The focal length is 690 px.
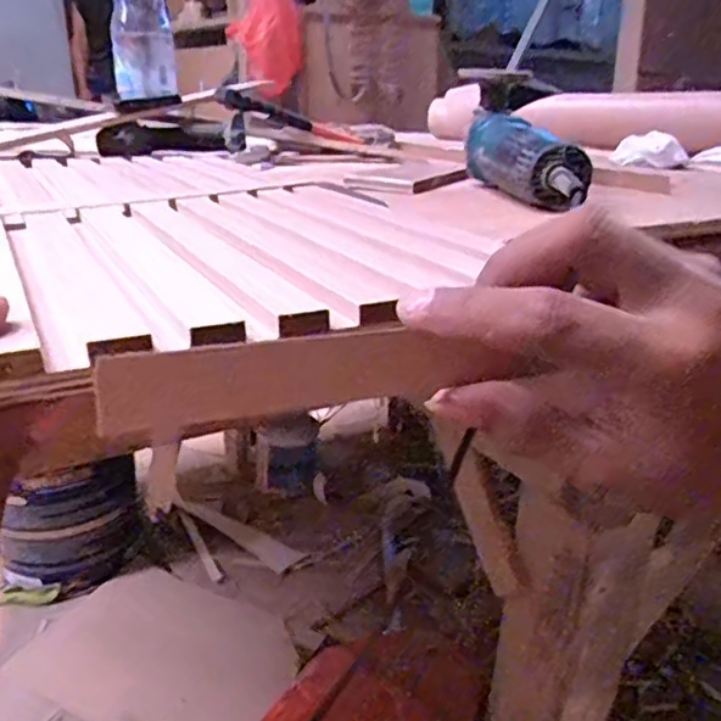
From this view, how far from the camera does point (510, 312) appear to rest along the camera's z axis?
0.679 ft

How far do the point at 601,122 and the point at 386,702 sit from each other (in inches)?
50.53

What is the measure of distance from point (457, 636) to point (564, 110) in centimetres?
115.7

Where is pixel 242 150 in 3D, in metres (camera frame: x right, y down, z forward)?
(-0.146, -0.262, 0.889)

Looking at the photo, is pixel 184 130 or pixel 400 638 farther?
pixel 400 638

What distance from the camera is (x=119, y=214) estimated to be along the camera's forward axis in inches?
17.87

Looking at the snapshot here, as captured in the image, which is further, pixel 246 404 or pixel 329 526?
pixel 329 526

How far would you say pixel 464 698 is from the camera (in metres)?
1.086

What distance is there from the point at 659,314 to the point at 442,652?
1.067 m

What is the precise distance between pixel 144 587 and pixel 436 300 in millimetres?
1336

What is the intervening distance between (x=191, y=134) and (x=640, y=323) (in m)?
0.887

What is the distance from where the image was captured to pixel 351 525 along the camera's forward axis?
4.826 feet

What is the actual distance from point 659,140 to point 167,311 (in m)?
0.967

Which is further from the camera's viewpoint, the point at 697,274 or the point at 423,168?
the point at 423,168

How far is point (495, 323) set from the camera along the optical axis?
0.209m

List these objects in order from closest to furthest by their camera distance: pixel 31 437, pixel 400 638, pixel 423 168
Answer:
pixel 31 437 → pixel 423 168 → pixel 400 638

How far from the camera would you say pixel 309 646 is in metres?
1.226

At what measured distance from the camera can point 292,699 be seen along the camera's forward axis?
103.1cm

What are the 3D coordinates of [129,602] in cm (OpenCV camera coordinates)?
(-45.9, 48.4, 136.6)

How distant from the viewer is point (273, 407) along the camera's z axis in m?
0.216

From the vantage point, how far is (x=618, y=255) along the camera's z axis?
212 mm

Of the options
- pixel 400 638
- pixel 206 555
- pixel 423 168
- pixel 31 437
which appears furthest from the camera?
pixel 206 555

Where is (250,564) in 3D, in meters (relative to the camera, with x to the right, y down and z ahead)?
(-0.230, 0.430, 1.435)
